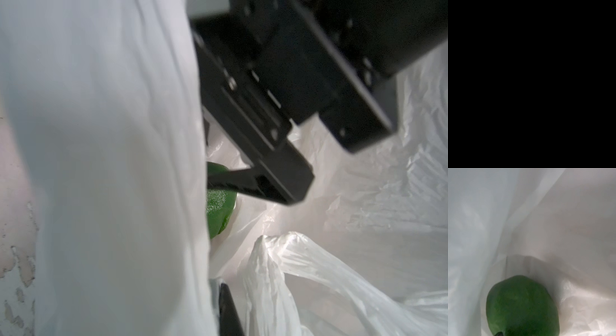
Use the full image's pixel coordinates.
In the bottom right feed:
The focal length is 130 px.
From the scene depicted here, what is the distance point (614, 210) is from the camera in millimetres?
95

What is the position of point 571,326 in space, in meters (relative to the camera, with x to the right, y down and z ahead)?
(0.044, 0.079, 0.130)

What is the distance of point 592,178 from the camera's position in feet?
0.34

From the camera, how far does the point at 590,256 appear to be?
112 mm

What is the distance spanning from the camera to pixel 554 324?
0.11 metres

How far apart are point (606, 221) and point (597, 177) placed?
1.36 inches

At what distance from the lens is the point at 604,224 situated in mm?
101

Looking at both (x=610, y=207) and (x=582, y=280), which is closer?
(x=610, y=207)

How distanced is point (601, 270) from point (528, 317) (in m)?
0.08

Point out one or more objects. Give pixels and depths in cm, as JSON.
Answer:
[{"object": "green lime", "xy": [522, 316], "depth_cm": 10.6}]

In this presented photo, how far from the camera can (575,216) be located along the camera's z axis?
0.386ft

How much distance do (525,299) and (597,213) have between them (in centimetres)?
9.5

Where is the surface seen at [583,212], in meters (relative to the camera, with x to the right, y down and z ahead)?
(0.048, -0.034, 0.112)

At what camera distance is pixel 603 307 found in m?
0.11

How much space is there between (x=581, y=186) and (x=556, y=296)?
0.347 feet

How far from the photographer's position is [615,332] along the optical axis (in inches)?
4.10
